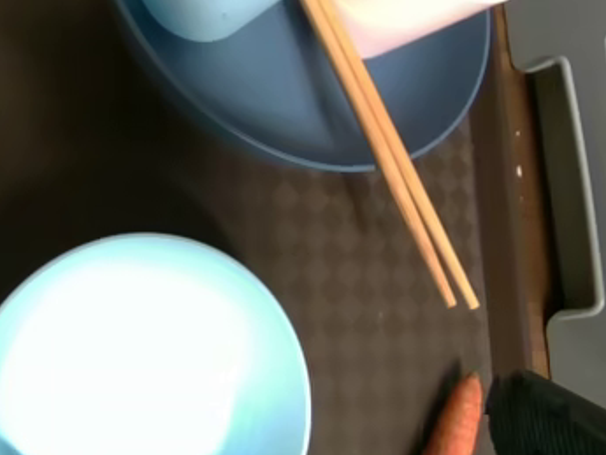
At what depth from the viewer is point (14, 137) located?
0.697ft

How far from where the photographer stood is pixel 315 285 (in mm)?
276

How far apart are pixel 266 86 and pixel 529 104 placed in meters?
0.191

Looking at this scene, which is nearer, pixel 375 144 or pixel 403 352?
pixel 375 144

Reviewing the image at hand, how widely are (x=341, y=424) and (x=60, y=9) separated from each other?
0.224 meters

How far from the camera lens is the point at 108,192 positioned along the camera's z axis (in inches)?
9.03

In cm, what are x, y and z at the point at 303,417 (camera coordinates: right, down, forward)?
(-0.1, 6.8, 20.9)

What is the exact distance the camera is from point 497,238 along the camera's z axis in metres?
0.346

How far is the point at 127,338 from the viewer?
0.722 ft

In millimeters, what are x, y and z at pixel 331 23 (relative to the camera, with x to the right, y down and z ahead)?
(12, -89, 250)

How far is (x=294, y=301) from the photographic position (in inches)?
10.58

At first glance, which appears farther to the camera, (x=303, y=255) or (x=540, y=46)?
(x=540, y=46)

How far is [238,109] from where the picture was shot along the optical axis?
26.4cm

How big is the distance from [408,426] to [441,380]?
0.101 ft

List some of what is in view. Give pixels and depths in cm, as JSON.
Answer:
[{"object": "light-blue bowl", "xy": [134, 380], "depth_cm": 22.1}]

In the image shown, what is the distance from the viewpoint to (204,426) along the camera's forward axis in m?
0.231

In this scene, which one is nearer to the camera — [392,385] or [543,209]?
[392,385]

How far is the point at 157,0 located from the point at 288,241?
4.81 inches
